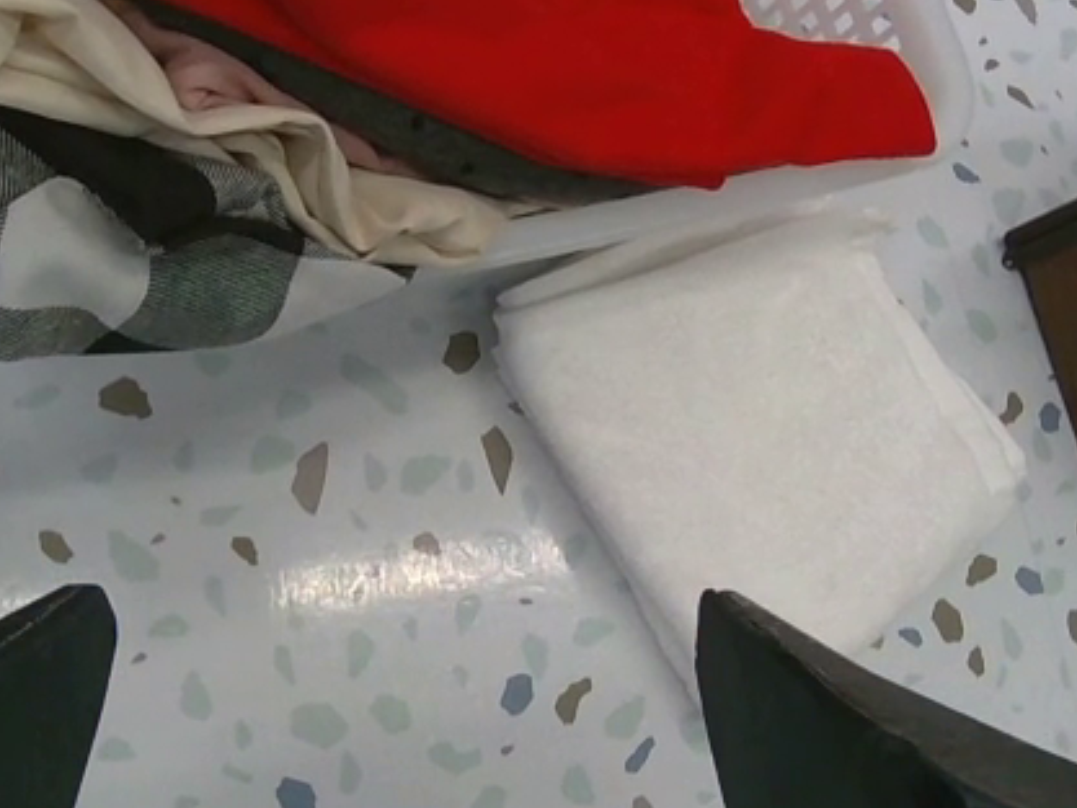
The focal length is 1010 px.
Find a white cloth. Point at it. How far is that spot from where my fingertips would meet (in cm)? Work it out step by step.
Where the fingertips would meet: pixel (399, 608), depth ≈ 14.8 cm
White cloth: pixel (763, 434), depth ≈ 39.5 cm
Ahead = object depth − fingertip depth = 39.5 − 14.8 = 24.7 cm
Right of the fingertips ≈ 12.9 cm
Down from the fingertips ≈ -2.7 cm
Distance = √(ahead² + right² + down²) = √(24.7² + 12.9² + (-2.7)²) = 28.0 cm
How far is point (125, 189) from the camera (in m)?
0.216
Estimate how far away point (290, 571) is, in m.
0.369
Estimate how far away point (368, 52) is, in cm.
22.6
